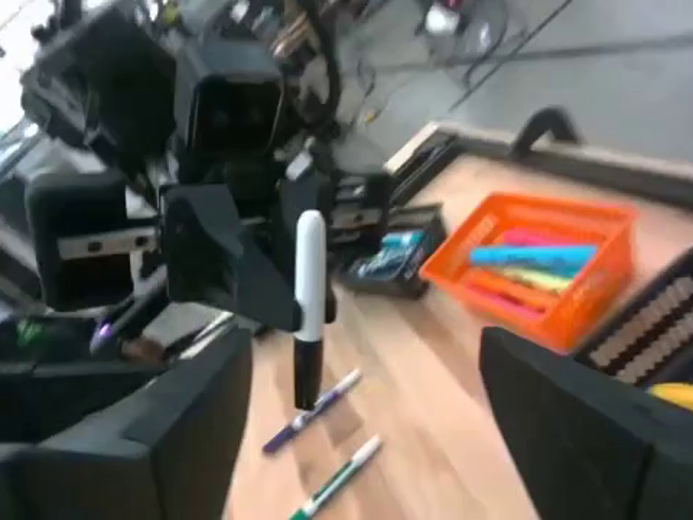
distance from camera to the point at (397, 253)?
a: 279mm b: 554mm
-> b
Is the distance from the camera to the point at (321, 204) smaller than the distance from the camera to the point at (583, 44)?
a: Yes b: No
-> a
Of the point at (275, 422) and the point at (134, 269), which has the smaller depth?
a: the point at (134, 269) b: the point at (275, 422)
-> a
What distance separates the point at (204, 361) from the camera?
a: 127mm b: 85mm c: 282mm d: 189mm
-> b
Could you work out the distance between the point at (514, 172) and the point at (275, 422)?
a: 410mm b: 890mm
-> a
